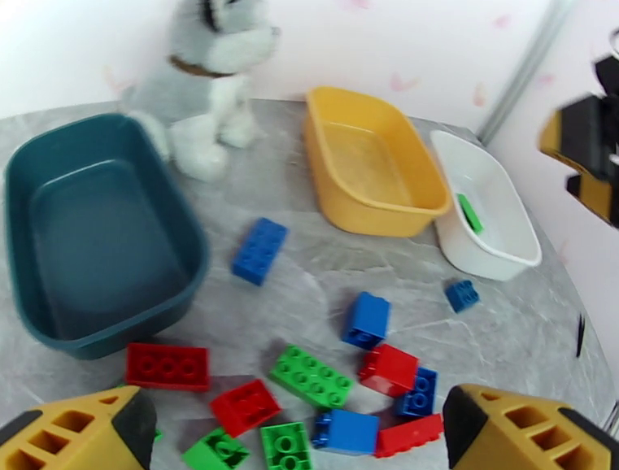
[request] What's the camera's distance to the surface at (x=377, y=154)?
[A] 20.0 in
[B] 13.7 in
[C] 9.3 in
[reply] [A] 20.0 in
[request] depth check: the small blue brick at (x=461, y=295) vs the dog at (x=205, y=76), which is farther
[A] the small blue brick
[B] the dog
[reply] [A] the small blue brick
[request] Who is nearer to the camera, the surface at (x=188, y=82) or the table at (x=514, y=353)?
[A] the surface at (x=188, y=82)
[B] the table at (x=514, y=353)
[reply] [A] the surface at (x=188, y=82)
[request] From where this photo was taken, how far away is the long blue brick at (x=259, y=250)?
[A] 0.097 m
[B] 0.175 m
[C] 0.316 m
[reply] [C] 0.316 m
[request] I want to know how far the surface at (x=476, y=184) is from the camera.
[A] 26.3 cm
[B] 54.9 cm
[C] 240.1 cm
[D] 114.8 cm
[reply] [B] 54.9 cm
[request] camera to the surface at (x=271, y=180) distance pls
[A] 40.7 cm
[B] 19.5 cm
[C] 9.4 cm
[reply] [A] 40.7 cm
